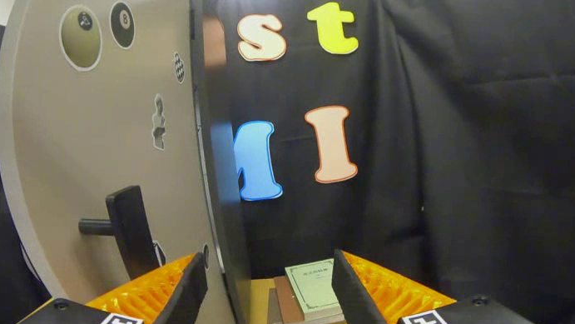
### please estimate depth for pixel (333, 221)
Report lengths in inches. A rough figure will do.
39

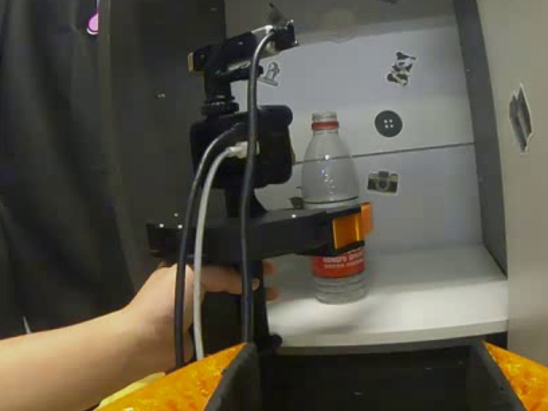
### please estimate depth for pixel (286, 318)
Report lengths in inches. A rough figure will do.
18

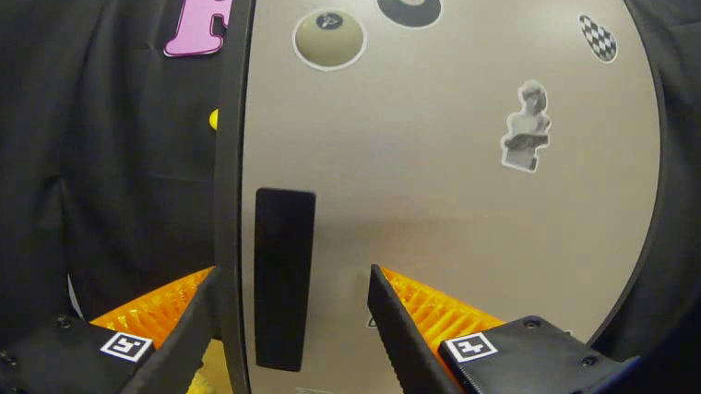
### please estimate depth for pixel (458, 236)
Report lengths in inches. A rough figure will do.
7

